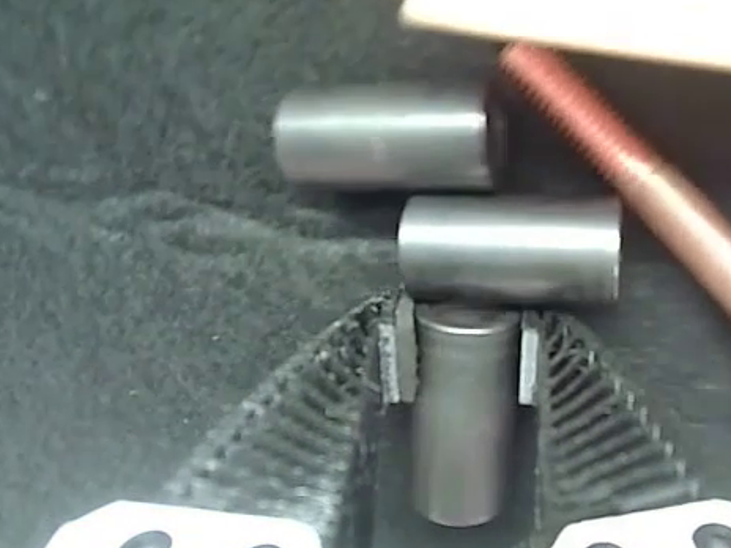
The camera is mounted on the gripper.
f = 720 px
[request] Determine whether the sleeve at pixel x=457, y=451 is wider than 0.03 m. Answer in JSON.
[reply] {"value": false}
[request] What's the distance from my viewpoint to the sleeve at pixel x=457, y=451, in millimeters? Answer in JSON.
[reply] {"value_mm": 121}
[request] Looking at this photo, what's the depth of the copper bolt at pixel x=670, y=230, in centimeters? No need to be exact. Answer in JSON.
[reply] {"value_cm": 12}
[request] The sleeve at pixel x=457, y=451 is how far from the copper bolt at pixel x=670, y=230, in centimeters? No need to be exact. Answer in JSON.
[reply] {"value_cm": 5}
